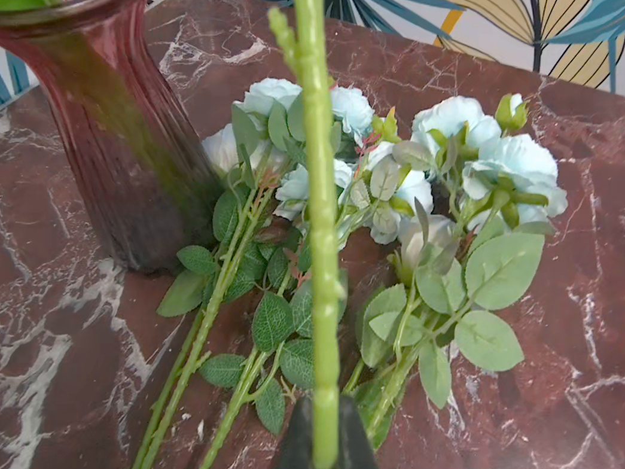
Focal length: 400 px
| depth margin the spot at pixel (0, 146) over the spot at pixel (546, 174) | 160 millimetres |
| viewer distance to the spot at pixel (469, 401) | 291 millimetres |
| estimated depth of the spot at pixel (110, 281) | 344 millimetres |
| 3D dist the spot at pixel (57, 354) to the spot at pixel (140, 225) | 107 millimetres |
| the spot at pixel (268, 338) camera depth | 277 millimetres |
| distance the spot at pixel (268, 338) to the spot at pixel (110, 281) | 155 millimetres |
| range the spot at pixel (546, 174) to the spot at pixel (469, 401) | 157 millimetres |
